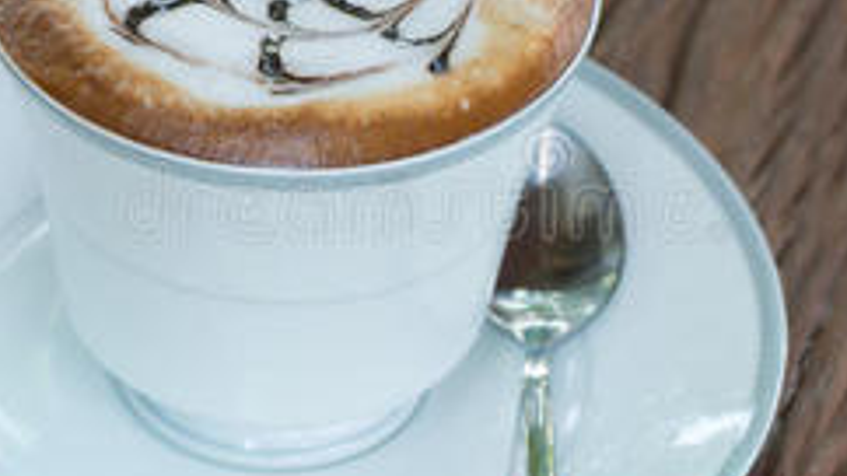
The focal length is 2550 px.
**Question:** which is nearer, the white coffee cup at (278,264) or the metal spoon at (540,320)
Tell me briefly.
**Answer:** The closer one is the white coffee cup.

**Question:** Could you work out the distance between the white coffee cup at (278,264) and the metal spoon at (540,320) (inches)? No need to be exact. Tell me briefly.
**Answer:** Somewhere around 3 inches.

